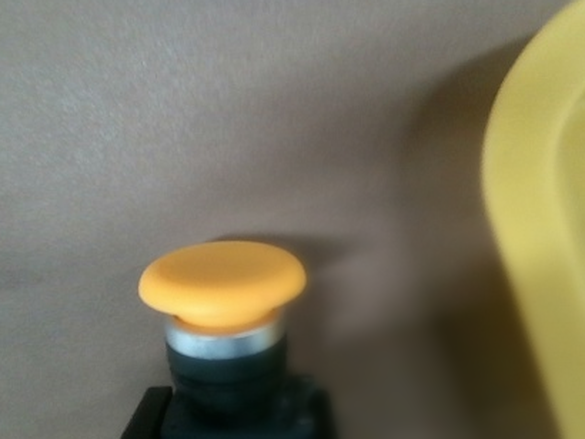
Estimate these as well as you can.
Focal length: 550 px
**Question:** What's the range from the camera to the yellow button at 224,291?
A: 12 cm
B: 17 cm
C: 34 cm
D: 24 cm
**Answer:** A

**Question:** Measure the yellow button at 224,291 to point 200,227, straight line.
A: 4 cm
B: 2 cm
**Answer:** A

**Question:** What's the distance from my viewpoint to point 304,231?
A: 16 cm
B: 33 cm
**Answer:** A

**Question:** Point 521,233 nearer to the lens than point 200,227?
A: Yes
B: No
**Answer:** A

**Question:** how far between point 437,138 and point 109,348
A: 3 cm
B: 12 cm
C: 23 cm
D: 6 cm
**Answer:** B

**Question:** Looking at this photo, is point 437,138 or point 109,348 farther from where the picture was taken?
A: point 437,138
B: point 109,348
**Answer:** B

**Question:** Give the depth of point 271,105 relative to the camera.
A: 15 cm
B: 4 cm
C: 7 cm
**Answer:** A

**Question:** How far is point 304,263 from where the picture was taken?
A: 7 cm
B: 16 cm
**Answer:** B

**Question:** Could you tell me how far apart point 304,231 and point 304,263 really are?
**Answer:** 1 cm

